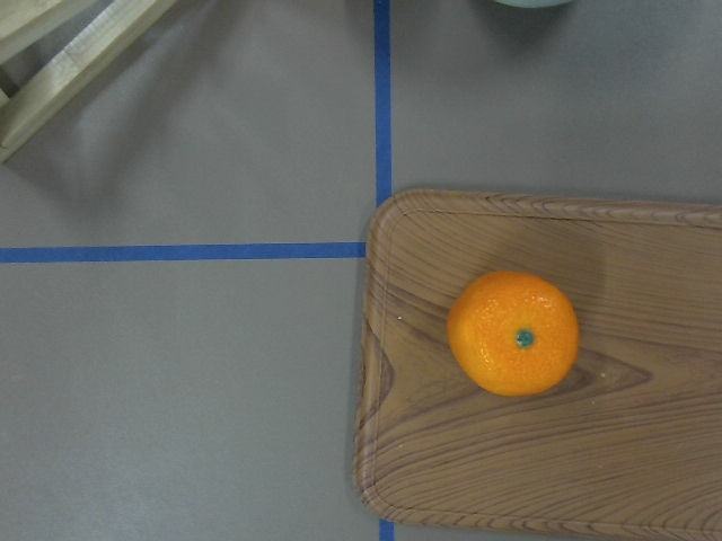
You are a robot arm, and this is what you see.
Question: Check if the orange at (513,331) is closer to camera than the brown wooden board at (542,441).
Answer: Yes.

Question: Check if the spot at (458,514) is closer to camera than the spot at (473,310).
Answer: No.

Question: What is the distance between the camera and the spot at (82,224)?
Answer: About 34.2 centimeters.

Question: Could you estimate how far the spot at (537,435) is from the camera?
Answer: About 33.1 centimeters.

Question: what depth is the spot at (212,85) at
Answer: About 33.6 centimeters.

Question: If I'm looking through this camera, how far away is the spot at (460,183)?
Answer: About 33.4 centimeters.

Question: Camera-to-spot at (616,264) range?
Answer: About 32.2 centimeters.

